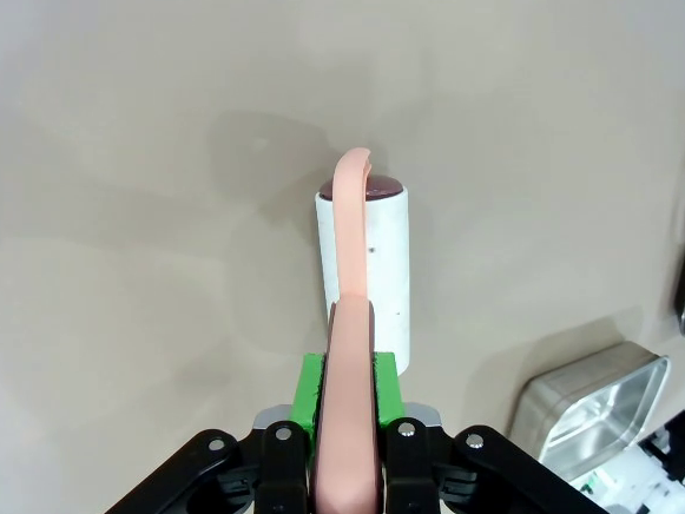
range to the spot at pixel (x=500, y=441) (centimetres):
10
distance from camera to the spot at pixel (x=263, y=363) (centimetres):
25
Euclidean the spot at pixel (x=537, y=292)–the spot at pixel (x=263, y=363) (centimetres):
20
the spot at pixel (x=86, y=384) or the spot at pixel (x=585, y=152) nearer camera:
spot at pixel (x=86, y=384)
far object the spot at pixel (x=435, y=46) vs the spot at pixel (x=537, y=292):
spot at pixel (x=537, y=292)
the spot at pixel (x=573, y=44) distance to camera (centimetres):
24
